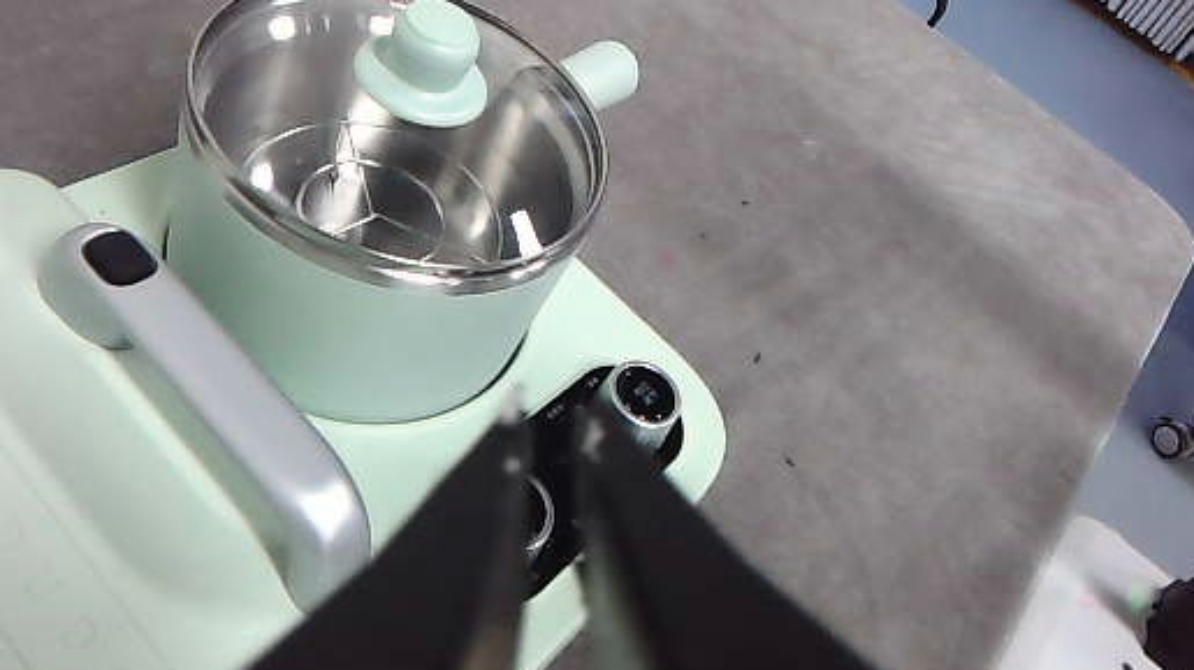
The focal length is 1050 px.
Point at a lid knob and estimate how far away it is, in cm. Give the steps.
Pixel: (416, 68)
Edges: (394, 27), (474, 117)
Span in the image = √((474 − 394)² + (117 − 27)²) = 120 px
Actual span ≈ 4.2 cm
Distance = focal length × actual span / span in the image = 1050 × 4.2 / 120 = 36.8 cm
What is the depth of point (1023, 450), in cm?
59.7
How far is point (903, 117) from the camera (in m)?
0.82
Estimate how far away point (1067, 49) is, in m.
3.10
